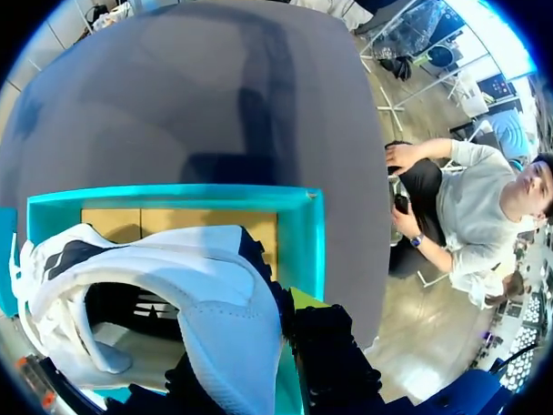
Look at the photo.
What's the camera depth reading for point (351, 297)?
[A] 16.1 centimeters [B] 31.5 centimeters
[B] 31.5 centimeters
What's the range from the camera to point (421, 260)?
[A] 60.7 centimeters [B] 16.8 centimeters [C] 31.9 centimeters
[A] 60.7 centimeters
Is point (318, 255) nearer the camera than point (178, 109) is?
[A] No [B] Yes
[B] Yes
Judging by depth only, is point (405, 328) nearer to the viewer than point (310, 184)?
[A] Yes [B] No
[B] No
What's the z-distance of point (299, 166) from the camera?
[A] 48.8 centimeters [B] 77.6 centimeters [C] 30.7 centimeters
[C] 30.7 centimeters
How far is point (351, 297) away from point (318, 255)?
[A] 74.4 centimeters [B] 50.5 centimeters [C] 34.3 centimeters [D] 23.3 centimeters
[D] 23.3 centimeters
